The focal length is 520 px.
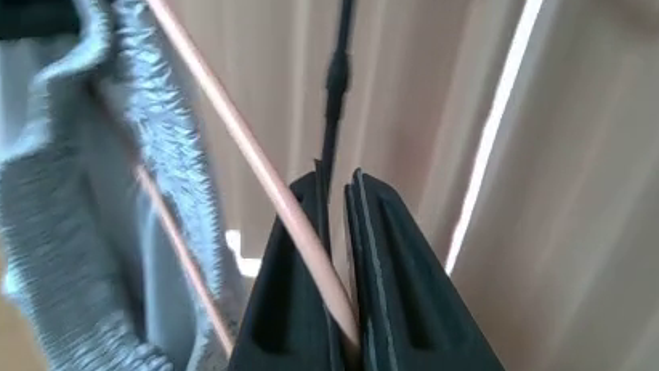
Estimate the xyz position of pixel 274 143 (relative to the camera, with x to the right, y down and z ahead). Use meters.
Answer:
(-0.118, -0.088, 1.118)

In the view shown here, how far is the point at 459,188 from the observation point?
0.845 m

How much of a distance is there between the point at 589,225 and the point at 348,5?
47.0cm

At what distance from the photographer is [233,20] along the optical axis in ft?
3.128

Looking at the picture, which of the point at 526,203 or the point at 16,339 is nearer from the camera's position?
the point at 526,203

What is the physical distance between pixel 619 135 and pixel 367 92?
383 mm

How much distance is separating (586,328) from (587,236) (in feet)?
0.541

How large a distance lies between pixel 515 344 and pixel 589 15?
56.0cm

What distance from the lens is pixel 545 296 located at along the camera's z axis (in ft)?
2.730

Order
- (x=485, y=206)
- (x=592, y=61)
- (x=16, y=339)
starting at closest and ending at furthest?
(x=592, y=61)
(x=485, y=206)
(x=16, y=339)

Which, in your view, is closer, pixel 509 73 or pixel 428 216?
pixel 509 73

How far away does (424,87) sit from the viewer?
80.0cm

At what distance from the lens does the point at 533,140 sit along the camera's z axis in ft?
2.392

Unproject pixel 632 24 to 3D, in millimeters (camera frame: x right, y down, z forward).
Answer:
(325, -172, 589)

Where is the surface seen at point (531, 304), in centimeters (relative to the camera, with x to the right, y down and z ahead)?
(32.5, 19.2, 85.7)

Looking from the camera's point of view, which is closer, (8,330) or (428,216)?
(428,216)

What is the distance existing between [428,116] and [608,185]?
0.261 m

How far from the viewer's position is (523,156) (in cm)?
74.8

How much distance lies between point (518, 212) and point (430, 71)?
245mm

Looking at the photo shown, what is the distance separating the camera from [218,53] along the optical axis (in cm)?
100.5

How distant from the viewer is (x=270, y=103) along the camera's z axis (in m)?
1.059

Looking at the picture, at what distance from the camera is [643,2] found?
57.4 cm

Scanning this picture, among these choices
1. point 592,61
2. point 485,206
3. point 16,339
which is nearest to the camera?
point 592,61
